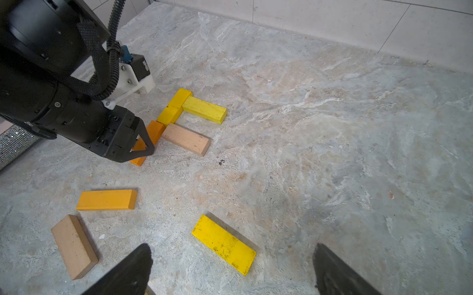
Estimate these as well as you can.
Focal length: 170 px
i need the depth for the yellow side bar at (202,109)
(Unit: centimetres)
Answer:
about 33.7 centimetres
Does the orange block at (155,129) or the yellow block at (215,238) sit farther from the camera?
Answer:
the orange block
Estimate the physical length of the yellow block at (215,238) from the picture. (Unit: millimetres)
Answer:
about 91 millimetres
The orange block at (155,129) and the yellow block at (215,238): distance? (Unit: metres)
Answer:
about 0.222 metres
